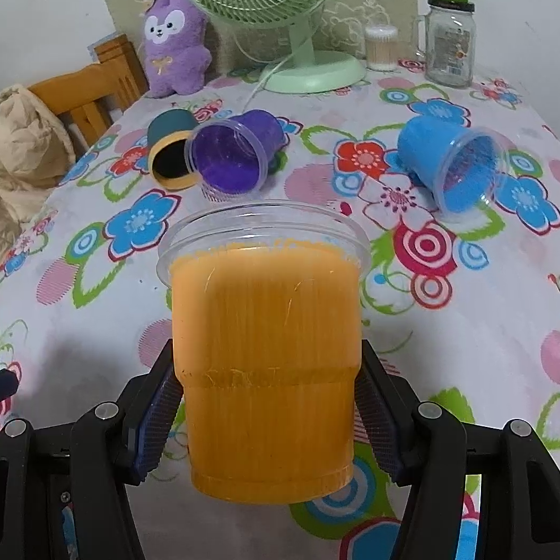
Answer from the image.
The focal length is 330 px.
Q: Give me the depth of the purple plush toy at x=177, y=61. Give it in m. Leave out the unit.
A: 0.475
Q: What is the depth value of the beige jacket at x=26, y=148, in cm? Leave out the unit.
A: 55.6
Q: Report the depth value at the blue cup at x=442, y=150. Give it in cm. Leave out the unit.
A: 19.7
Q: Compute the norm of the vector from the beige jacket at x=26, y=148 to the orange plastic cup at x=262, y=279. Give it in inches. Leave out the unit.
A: 30.1
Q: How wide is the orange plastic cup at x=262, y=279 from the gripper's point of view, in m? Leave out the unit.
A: 0.056
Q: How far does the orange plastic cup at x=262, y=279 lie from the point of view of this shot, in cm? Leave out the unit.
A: 8.5
